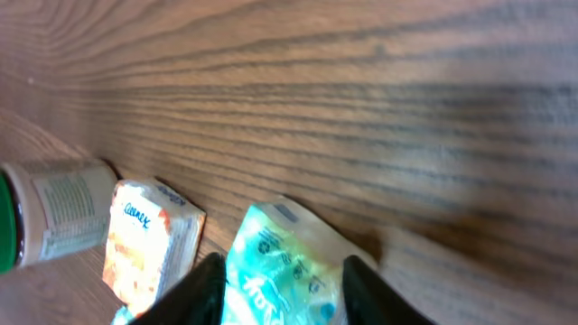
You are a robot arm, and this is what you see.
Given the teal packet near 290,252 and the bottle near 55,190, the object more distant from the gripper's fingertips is the bottle.
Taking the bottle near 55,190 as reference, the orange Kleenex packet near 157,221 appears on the right side in the photo.
